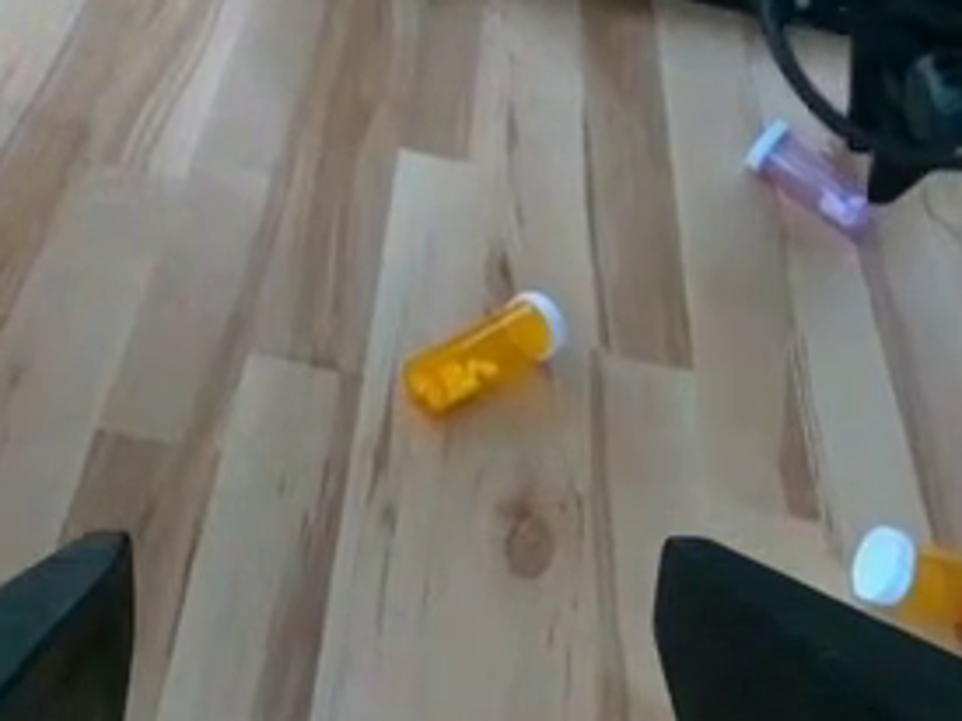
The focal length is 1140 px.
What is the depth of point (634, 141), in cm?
55.5
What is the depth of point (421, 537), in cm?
38.3
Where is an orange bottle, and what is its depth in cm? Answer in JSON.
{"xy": [498, 351], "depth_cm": 43.0}
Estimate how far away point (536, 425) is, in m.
0.42
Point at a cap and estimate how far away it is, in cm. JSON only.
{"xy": [886, 547], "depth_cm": 39.1}
